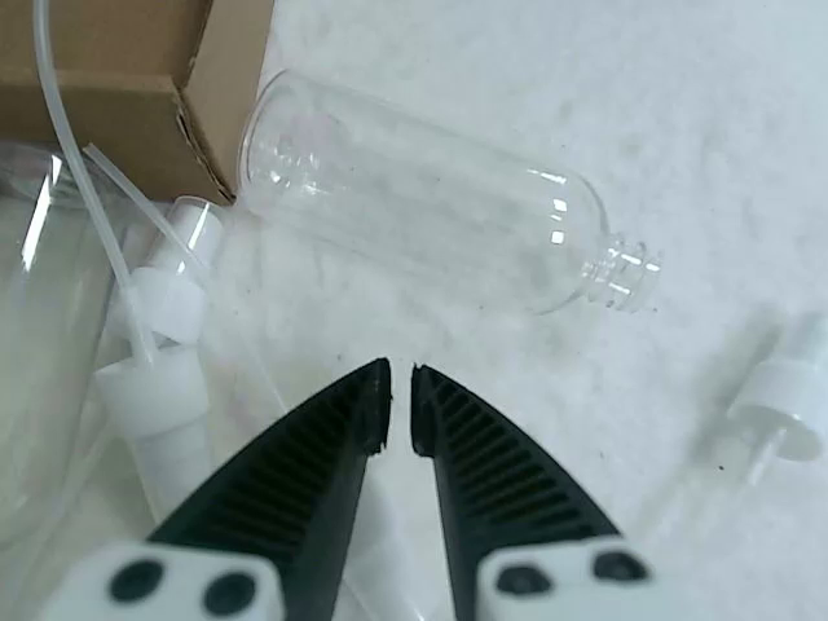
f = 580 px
Whats the length of the bottle located at (x=505, y=232)
Answer in a sentence.
Tip to tip, the bottle located at (x=505, y=232) measures about 5.4 inches.
Work out which of the cardboard box located at (x=159, y=76) and the bottle located at (x=505, y=232) is closer to the camera. Answer in a sentence.
Of the cardboard box located at (x=159, y=76) and the bottle located at (x=505, y=232), the one in front from the camera's view is the cardboard box.
In the actual world, the bottle located at (x=505, y=232) is how far from the cardboard box located at (x=159, y=76)? Answer in a sentence.
Measured in 3D, the distance from the bottle located at (x=505, y=232) to the cardboard box located at (x=159, y=76) is 4.1 inches.
